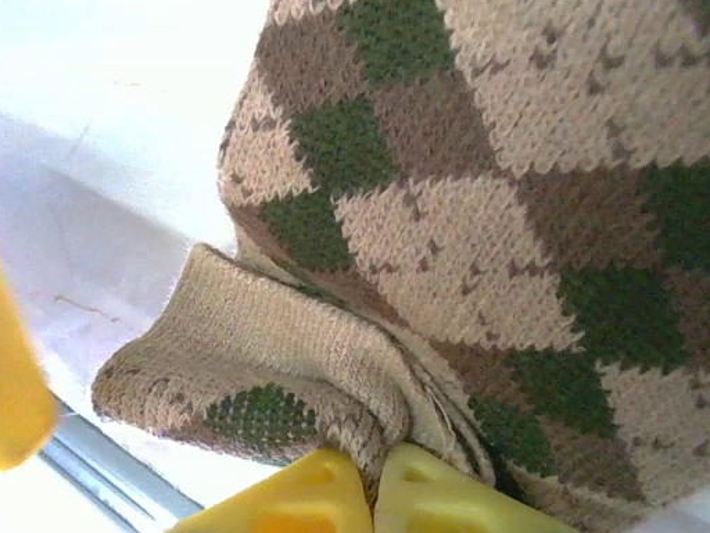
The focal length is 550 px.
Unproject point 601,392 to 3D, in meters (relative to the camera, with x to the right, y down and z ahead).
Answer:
(0.035, 0.018, 0.075)

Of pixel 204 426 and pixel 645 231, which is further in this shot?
pixel 204 426

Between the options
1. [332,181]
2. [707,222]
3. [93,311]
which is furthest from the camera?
[93,311]

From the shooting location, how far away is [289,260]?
0.316 feet

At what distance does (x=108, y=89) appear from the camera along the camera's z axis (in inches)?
4.65

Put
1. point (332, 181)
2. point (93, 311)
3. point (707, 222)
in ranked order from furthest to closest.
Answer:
point (93, 311), point (332, 181), point (707, 222)

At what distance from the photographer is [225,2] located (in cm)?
8.9

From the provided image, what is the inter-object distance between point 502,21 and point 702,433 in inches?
2.31

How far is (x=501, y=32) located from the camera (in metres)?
0.064

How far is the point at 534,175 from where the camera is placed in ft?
0.225

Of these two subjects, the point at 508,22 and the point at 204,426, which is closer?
the point at 508,22

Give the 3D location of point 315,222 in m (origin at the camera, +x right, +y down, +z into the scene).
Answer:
(-0.006, -0.007, 0.088)

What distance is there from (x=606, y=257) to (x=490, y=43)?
0.098 feet

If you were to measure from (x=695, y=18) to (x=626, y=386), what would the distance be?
0.045 meters

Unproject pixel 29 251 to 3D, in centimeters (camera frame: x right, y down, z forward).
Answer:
(-10.8, -0.5, 18.2)

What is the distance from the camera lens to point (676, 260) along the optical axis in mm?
63

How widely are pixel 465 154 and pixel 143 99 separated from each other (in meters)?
0.073

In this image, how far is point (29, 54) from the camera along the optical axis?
13.0 centimetres

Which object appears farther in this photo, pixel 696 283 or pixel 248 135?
pixel 248 135

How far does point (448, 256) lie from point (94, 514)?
0.905 ft

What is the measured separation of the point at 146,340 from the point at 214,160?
0.038m

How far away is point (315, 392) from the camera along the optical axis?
9.2 cm

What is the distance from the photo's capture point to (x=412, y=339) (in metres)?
0.089
